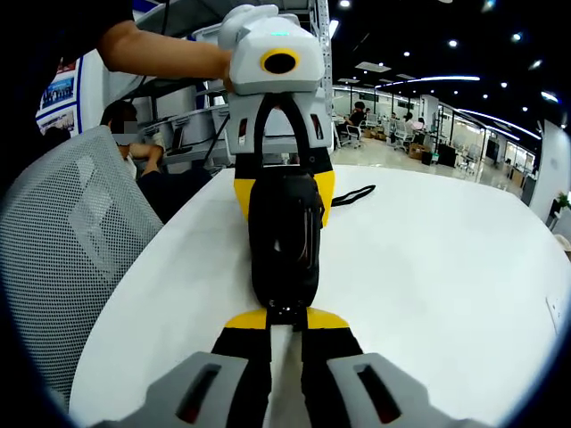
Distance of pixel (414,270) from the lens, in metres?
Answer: 0.148 m
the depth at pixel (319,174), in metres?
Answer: 0.154 m
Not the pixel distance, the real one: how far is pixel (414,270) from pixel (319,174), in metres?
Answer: 0.128 m
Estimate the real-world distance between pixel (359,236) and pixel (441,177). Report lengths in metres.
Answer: 0.410 m
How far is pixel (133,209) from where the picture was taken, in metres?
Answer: 0.191 m
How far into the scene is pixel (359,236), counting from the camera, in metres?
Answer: 0.196 m
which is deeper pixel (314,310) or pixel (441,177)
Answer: Pixel (441,177)
